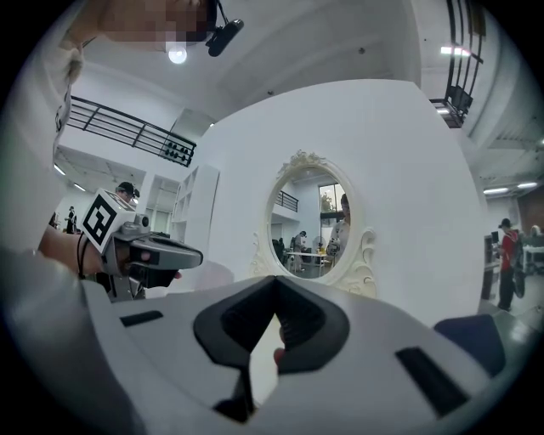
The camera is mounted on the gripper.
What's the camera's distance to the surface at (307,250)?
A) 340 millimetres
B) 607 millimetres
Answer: B)
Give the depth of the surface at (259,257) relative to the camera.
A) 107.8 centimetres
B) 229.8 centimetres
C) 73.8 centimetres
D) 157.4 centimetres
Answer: C)
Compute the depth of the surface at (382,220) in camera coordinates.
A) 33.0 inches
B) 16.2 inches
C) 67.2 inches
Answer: B)
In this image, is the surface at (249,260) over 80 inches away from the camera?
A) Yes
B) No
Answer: B)
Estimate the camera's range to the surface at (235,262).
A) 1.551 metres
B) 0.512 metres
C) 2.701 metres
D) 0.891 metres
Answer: D)
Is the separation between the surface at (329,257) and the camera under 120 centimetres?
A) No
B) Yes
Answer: B)
